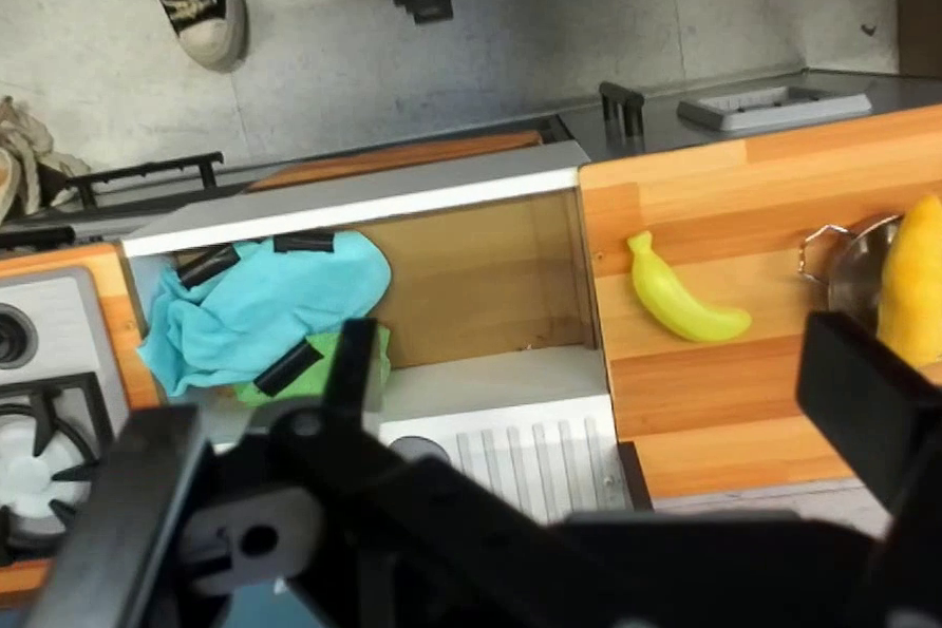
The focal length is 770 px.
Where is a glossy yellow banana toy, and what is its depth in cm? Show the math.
Position in the image: (699, 322)
Edges: (632, 259), (729, 339)
Span in the image = sqrt((729 - 632)**2 + (339 - 259)**2) = 126 px
Real span ~ 8.1 cm
Distance from the camera = focal length * real span / span in the image = 770 * 8.1 / 126 = 49.5 cm
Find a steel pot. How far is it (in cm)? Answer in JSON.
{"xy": [849, 285], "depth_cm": 49.8}
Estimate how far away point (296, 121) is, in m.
1.152
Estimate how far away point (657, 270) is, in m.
0.501
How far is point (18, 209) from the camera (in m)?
1.126
